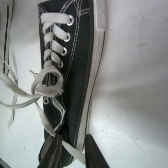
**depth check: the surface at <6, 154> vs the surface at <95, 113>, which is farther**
The surface at <6, 154>, I'd say.

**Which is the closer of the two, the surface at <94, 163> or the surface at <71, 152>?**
The surface at <94, 163>, I think.

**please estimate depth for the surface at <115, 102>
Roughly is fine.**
Close to 13 cm.

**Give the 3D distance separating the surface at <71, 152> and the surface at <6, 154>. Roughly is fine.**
Roughly 33 cm.

